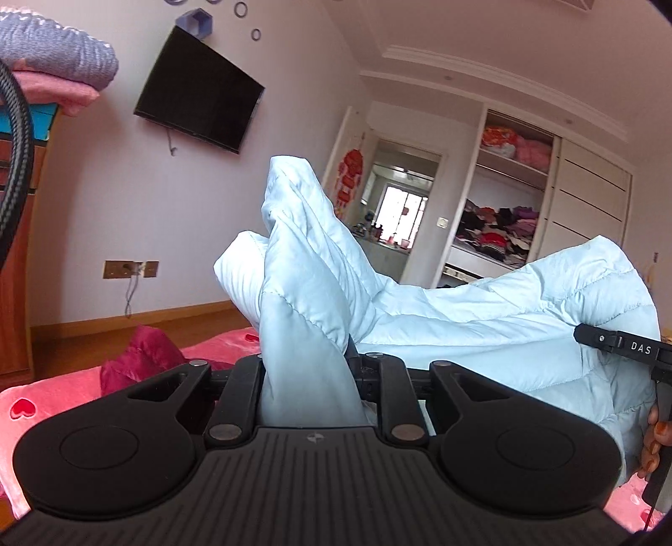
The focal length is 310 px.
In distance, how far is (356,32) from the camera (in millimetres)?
1900

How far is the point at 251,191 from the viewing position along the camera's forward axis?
1.824 meters

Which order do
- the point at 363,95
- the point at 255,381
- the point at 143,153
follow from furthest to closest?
the point at 363,95
the point at 143,153
the point at 255,381

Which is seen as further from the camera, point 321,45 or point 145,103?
point 321,45

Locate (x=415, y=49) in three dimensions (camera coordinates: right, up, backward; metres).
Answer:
(0.767, 1.764, -2.012)

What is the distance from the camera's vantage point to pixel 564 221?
1.911 meters

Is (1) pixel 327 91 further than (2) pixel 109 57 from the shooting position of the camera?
Yes

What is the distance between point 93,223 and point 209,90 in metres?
0.747

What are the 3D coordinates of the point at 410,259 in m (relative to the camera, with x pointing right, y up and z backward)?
(0.832, 0.065, -2.817)

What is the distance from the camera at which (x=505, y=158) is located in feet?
7.057

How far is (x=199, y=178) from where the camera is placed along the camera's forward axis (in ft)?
4.708

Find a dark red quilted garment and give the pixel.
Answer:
(142, 357)

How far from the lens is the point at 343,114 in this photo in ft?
8.117

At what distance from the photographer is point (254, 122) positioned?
5.289 feet

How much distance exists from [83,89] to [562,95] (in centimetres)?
278.4

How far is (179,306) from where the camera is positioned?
1615 millimetres

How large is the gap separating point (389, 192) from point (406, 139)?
61.9 centimetres

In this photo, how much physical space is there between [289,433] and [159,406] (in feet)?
0.110
